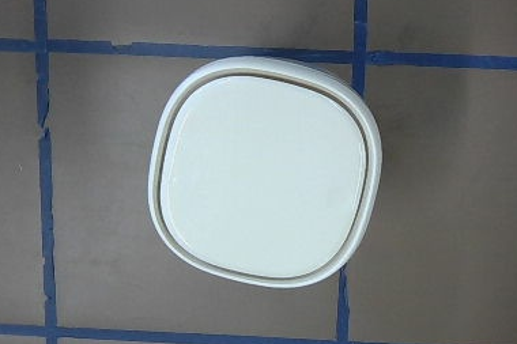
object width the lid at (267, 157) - 12.8 centimetres
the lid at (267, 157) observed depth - 35.5 centimetres
